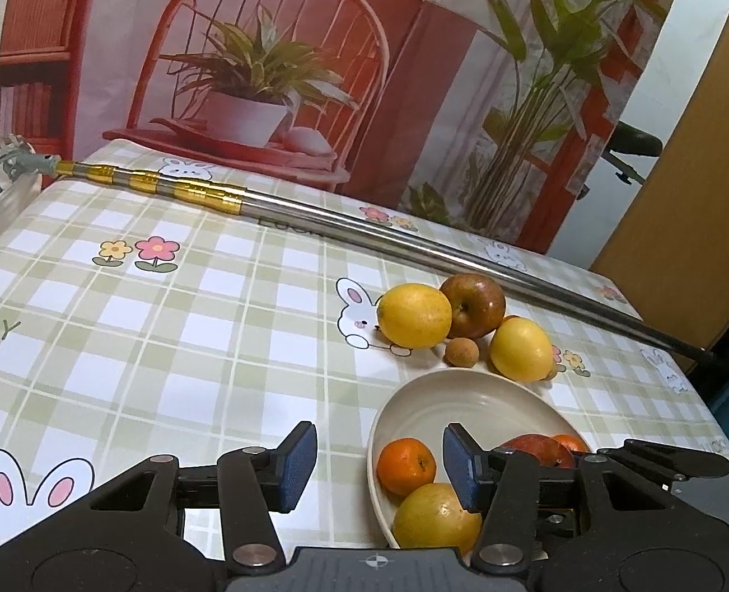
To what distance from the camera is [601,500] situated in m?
0.065

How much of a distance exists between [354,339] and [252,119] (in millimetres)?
515

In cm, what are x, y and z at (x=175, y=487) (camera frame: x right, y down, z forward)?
(-4.4, 4.3, 8.1)

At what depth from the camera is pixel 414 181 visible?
0.805 meters

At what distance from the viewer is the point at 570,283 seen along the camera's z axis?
0.636m

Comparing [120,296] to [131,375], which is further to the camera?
[120,296]

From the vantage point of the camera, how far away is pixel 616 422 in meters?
0.376

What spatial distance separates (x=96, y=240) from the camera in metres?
0.325

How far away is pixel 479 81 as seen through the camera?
2.250ft

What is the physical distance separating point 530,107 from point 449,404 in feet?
2.207

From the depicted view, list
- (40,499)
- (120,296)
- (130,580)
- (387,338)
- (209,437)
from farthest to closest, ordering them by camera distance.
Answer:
(387,338), (120,296), (209,437), (40,499), (130,580)

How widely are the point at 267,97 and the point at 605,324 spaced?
66.0 centimetres

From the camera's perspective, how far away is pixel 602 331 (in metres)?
0.537

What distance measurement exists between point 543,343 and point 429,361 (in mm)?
106

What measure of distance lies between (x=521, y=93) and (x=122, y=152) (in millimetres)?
698

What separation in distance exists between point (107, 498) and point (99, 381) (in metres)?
0.190

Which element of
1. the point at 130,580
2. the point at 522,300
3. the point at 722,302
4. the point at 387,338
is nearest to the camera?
the point at 130,580

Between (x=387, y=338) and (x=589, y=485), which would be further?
(x=387, y=338)

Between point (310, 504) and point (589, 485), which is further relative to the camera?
point (310, 504)

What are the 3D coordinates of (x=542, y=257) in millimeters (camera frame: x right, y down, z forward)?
(314, -72, 692)

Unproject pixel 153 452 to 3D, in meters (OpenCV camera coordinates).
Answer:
(-0.121, 0.086, 0.204)

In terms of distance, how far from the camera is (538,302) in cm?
52.3

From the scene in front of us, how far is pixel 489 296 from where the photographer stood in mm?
363
